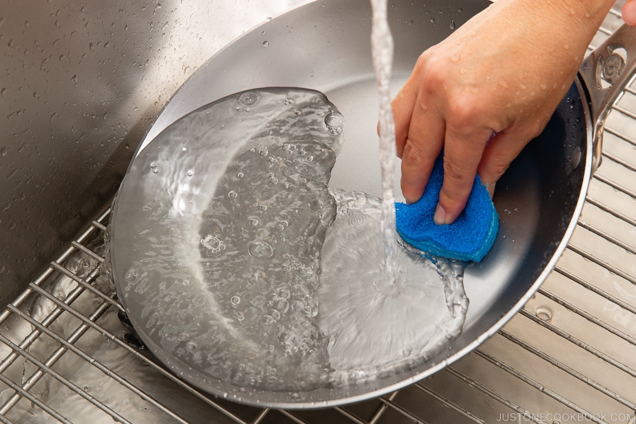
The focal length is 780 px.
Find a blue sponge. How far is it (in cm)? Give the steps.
Location: (454, 233)
Edge pixels: (395, 213), (497, 230)
Size in pixels = √((497 - 395)² + (230 - 213)²) = 103 px
Physical size ≈ 6.8 cm
Depth = focal length × physical size / size in pixels = 780 × 6.8 / 103 = 51.5 cm
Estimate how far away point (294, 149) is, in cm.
59.7
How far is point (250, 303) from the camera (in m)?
0.527
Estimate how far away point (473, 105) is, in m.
0.461
